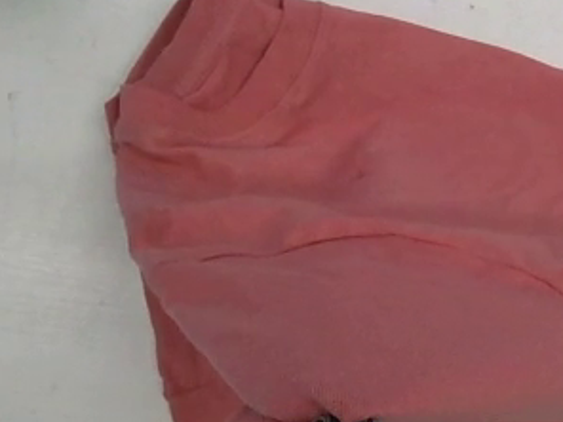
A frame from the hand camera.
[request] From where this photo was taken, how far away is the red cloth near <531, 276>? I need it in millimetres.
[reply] Roughly 353 millimetres
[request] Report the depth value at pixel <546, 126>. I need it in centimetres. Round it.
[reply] Roughly 41 centimetres
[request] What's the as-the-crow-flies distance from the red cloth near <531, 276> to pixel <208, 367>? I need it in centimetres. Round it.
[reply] Roughly 16 centimetres
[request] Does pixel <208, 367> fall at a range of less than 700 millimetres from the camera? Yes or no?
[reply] Yes
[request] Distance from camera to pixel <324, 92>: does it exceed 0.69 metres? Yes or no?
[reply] No
